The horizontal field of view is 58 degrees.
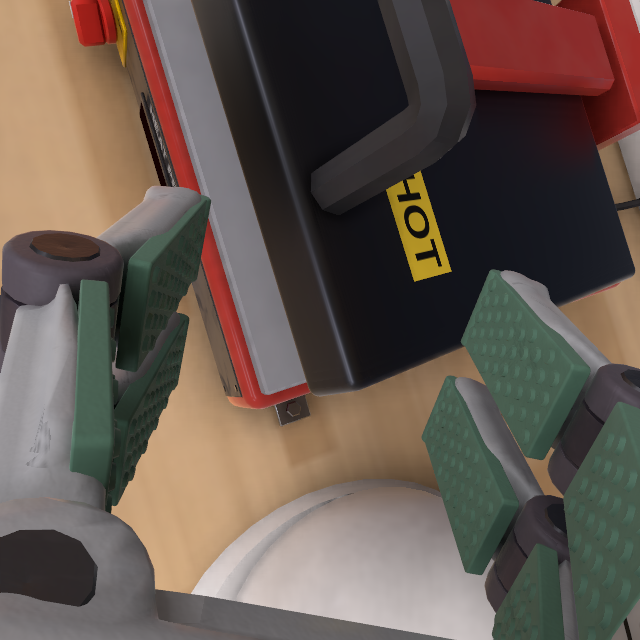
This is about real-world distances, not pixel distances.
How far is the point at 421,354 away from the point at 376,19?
17.9 cm

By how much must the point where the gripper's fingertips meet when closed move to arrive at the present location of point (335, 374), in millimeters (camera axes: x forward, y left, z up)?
(126, -5, -16)

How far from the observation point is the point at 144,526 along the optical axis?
43.2 centimetres

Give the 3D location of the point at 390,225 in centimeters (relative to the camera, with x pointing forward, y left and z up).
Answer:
(27.9, -3.4, 4.6)

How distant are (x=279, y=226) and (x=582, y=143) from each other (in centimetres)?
27.6

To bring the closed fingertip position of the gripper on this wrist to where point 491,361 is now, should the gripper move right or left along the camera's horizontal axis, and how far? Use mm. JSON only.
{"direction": "right", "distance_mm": 36}

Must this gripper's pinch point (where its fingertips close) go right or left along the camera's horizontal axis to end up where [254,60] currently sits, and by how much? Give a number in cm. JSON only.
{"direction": "left", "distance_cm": 3.0}

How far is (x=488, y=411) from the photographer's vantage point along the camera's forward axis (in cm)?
13.5

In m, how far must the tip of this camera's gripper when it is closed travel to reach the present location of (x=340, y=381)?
0.13

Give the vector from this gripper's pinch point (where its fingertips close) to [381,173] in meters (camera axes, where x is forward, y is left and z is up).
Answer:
(0.095, -0.022, 0.065)

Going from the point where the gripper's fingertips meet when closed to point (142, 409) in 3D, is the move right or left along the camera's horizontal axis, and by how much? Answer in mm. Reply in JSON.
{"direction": "left", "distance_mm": 35}

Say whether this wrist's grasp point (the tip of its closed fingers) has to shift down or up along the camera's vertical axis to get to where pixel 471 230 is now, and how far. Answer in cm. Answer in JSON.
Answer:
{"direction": "up", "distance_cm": 5.8}

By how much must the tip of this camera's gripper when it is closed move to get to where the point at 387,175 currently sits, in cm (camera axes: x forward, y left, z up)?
(9.5, -2.5, 6.5)

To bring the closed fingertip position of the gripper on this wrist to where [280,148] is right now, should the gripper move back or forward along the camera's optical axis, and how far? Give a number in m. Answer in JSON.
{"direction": "forward", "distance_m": 0.122}

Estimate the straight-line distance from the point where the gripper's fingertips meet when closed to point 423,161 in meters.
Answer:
0.11

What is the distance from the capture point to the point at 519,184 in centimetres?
35.6

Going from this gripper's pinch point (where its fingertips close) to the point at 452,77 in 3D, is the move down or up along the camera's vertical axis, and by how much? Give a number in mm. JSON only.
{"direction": "up", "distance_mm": 91}

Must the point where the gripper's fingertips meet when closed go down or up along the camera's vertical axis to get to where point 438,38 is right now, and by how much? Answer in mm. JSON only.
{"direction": "up", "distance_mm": 104}

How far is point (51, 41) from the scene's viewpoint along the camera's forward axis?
45.1 cm

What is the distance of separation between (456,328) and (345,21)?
0.541 ft
